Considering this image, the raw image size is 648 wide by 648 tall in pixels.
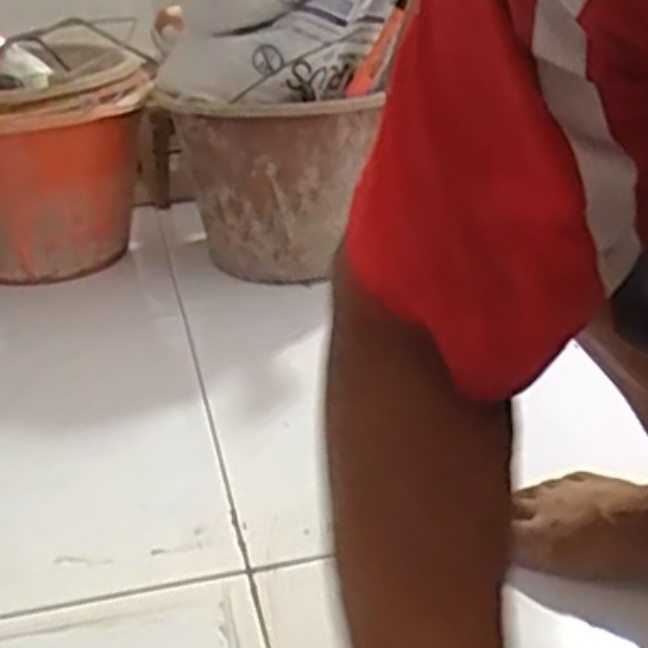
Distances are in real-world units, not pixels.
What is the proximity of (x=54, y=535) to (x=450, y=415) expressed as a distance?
0.392m

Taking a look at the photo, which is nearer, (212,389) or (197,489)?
(197,489)

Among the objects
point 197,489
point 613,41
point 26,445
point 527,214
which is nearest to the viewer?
point 613,41

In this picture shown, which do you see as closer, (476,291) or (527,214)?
(527,214)

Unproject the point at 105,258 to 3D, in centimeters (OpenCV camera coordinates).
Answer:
(-25.3, -7.7, 111.2)

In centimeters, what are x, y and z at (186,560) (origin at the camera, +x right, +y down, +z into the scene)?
(-9.1, 15.7, 64.2)

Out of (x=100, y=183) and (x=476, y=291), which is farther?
(x=100, y=183)

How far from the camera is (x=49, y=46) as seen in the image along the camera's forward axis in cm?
113.7

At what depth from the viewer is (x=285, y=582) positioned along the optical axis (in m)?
0.615

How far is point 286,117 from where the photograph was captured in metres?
0.938

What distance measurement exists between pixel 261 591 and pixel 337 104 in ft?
1.636

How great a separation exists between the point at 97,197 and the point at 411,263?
2.528 feet

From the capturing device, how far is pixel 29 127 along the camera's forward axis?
953 millimetres

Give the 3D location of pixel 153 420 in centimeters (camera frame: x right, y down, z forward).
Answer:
(-14.7, 8.3, 83.0)

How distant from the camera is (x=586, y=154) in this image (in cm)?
29.5

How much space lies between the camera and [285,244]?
100.8cm

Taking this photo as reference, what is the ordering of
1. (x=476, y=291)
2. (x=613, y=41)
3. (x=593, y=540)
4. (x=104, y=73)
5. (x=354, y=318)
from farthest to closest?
1. (x=104, y=73)
2. (x=593, y=540)
3. (x=354, y=318)
4. (x=476, y=291)
5. (x=613, y=41)

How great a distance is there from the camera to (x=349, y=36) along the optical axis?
938mm

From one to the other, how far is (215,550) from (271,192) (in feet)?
1.415

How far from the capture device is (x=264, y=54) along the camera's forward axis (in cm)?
91.6

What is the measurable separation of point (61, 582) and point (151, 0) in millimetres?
1179

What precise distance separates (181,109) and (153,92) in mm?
76

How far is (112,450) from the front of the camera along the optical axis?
0.781 meters
